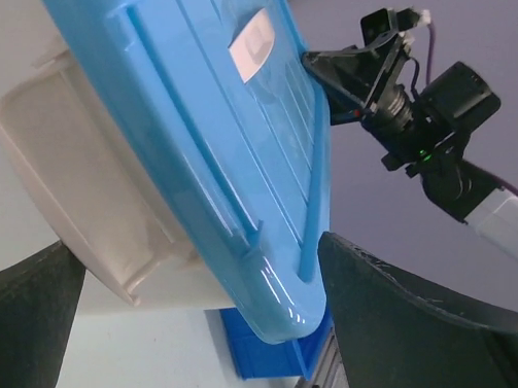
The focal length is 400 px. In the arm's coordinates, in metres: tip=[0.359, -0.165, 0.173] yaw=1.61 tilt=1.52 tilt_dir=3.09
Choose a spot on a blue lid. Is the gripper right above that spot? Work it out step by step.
Blue lid: at (148, 16)
Going straight down, the gripper lands at: (201, 242)
Gap right in the image ≈ -0.059 m
Gap up in the image ≈ 0.048 m
Image right, in the arm's axes = (cos(yaw), sin(yaw)) = (cos(1.61), sin(1.61)) = (-0.039, 0.999)
Image up, in the arm's axes = (-sin(yaw), cos(yaw)) = (-0.999, -0.039)
Move = gap right × image right + gap up × image up = -0.059 × (-0.039, 0.999) + 0.048 × (-0.999, -0.039) = (-0.046, -0.061) m
New position = tip + move = (0.359, -0.165) + (-0.046, -0.061) = (0.313, -0.226) m
Distance to move = √((-0.046)² + (-0.061)²) = 0.076 m
Lined up (within 0.02 m)? 0.076 ≥ 0.02, so no
